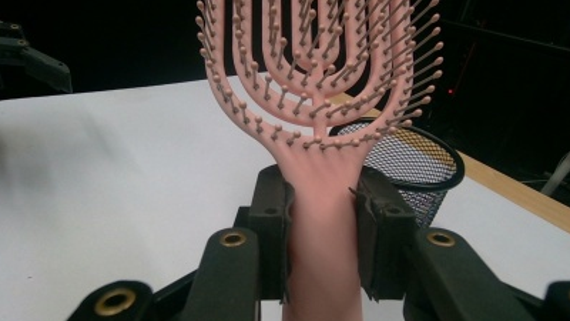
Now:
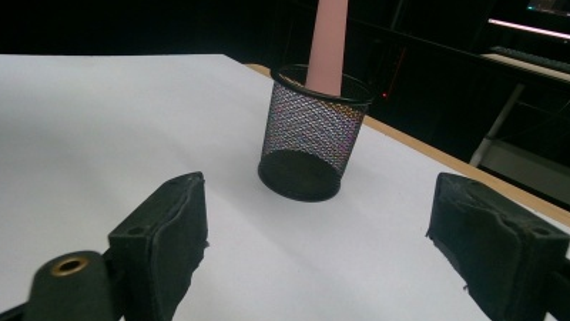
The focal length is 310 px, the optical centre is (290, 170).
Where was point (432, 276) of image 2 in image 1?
out of view
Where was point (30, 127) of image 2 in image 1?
[82, 186]
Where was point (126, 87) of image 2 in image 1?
[176, 125]
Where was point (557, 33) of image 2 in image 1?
out of view
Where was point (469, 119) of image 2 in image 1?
[556, 120]
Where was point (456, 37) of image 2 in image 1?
[544, 26]
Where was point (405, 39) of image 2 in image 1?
[479, 35]
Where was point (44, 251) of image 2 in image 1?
out of view
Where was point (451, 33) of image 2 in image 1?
[537, 22]
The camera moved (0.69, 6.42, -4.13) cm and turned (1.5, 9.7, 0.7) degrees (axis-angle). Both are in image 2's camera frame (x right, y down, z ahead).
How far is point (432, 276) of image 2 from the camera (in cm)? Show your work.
In image 1: out of view, so can't triangulate
Estimated depth ~ 22.8 cm
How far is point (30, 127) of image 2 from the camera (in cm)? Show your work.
In image 1: (82, 186)
Lens distortion: small
Corrected for the turn = (82, 186) rotated by (-1.5, -9.7, -0.7) degrees = (-5, 200)
Disparity in y = 200 - 127 = 73 px
Pixels from centre = 200 - 170 = 30 px
Depth = (focal length * move down - pixels from centre * move ahead) / disparity = (310 * 6.42 - 30 * (-4.13)) / 73 = (1990.2 - (-123.9)) / 73 = 2114.1 / 73 = 29.0 cm
